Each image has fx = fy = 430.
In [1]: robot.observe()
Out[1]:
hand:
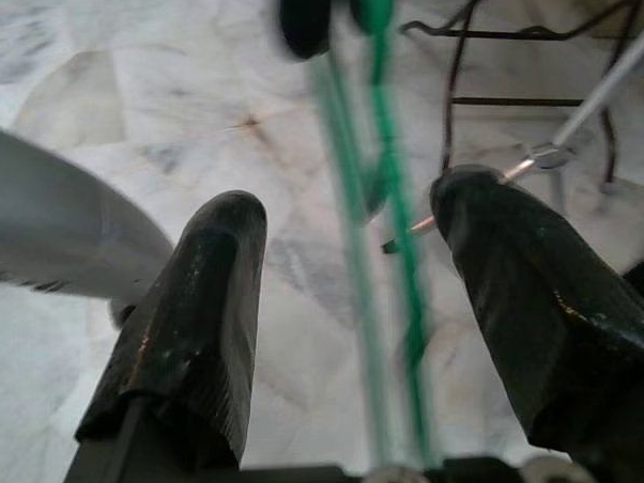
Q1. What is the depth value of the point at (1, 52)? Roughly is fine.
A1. 43 in.

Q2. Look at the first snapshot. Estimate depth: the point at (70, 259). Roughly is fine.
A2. Approximately 13 in.

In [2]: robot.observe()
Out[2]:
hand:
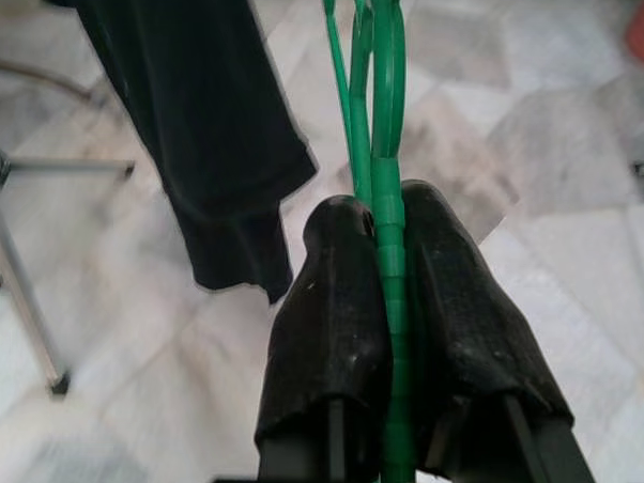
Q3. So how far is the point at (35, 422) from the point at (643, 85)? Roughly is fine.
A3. About 54 in, straight-line.

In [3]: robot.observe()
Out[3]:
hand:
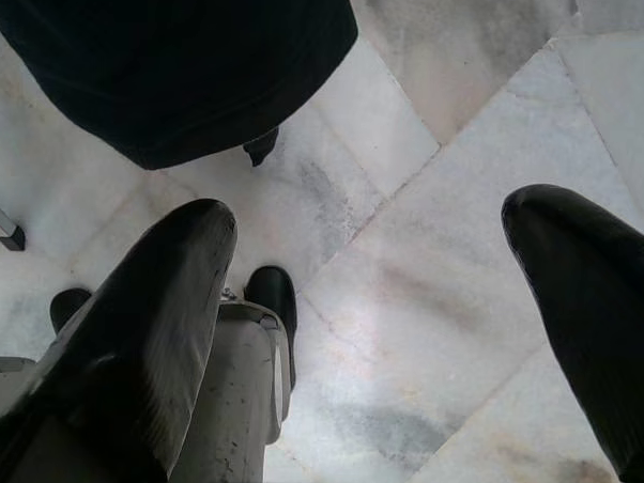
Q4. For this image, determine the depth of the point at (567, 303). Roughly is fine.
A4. About 3 in from the camera.

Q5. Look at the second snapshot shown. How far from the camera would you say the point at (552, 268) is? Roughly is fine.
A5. Estimated at 31 in.

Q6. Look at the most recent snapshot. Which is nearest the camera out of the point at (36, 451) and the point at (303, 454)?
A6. It's the point at (36, 451).

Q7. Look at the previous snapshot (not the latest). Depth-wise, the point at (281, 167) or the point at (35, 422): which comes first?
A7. The point at (281, 167) is closer to the camera.

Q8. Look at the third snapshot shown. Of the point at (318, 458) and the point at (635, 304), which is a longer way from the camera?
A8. I think the point at (318, 458).

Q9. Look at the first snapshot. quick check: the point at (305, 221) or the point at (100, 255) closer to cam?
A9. Should be the point at (100, 255).

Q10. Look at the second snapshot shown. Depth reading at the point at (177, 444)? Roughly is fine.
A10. It's 26 in away.

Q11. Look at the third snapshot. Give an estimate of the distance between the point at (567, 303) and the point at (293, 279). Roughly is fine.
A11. It comes to 22 in.

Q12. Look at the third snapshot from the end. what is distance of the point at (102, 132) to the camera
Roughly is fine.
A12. Roughly 40 in from the viewpoint.

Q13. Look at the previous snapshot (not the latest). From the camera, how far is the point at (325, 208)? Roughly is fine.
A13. Roughly 3 in from the viewpoint.

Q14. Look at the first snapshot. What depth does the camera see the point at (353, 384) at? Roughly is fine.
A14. I'd estimate 33 in.

